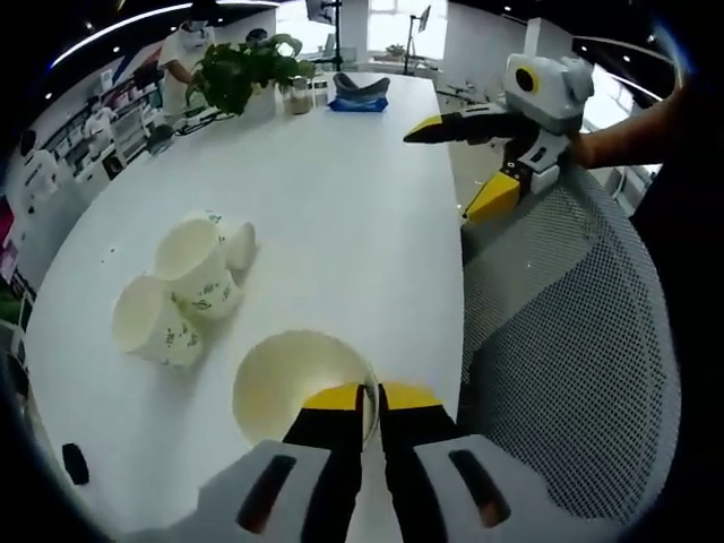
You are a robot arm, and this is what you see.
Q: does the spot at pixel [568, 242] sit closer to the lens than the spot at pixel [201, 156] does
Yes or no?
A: Yes.
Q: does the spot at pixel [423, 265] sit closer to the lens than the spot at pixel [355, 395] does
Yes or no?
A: No.
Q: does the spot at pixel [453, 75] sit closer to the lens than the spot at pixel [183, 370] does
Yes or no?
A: No.
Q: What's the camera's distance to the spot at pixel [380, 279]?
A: 10.0 inches.
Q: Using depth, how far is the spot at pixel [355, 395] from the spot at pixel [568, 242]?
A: 9.2 inches.
